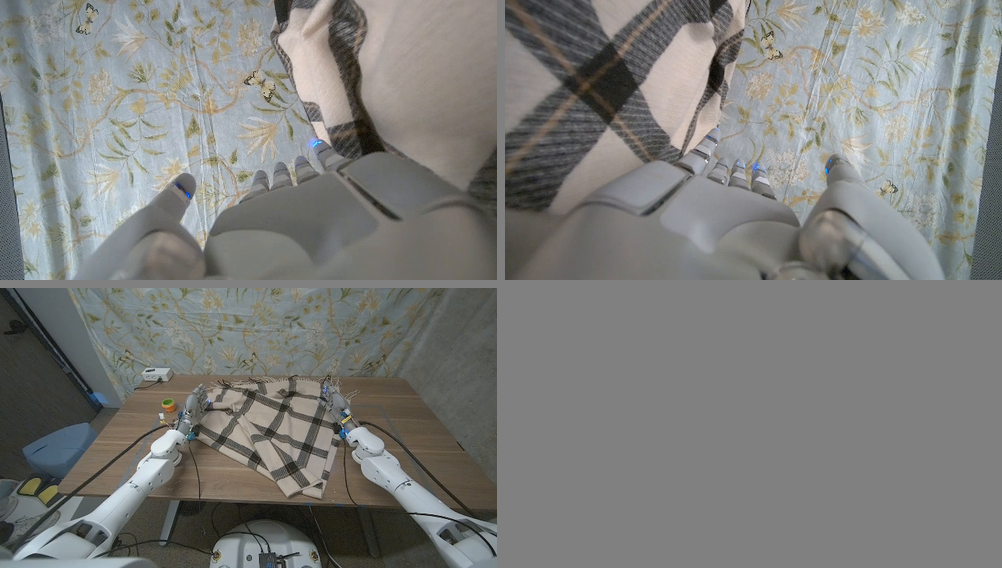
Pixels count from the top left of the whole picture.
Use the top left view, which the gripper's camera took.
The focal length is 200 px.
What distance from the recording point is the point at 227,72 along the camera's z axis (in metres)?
0.54

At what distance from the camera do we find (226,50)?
54.2 cm

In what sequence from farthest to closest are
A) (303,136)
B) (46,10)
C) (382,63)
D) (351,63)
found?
(46,10) > (303,136) > (351,63) > (382,63)

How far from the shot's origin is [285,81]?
52.2cm

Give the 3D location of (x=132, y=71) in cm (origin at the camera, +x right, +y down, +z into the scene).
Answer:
(-31.6, -17.2, 56.7)

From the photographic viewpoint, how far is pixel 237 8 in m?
0.55

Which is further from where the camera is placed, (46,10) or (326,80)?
(46,10)

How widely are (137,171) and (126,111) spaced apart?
0.497 ft

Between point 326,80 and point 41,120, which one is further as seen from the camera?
point 41,120

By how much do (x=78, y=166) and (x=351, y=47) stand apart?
68.7 centimetres

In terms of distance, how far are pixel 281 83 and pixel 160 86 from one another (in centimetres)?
32.6

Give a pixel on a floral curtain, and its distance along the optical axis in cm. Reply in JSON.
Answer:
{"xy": [103, 106], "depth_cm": 57.0}

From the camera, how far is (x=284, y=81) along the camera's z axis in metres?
0.52

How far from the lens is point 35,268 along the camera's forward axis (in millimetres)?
559

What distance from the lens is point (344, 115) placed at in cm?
18.2

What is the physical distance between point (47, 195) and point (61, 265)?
0.573 feet

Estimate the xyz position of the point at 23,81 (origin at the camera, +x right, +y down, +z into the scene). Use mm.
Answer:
(-639, -152, 598)

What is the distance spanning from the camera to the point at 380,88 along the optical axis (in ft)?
0.52
